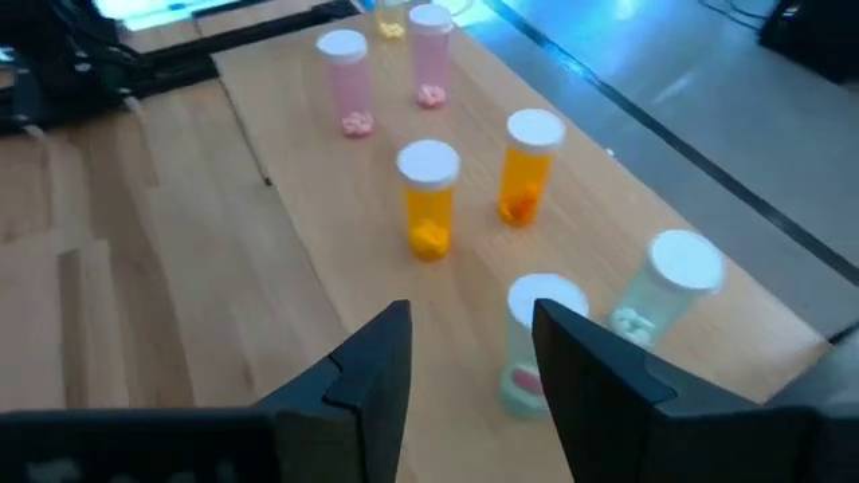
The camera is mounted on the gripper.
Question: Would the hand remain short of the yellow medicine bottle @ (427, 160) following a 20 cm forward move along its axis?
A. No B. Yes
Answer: A. No

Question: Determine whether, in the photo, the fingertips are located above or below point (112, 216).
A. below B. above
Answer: A. below

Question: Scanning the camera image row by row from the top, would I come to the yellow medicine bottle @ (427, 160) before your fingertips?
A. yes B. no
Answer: A. yes

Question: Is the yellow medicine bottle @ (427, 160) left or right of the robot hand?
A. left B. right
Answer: A. left

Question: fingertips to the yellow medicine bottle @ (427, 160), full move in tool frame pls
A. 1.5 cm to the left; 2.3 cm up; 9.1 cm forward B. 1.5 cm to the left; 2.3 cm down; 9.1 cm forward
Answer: A. 1.5 cm to the left; 2.3 cm up; 9.1 cm forward

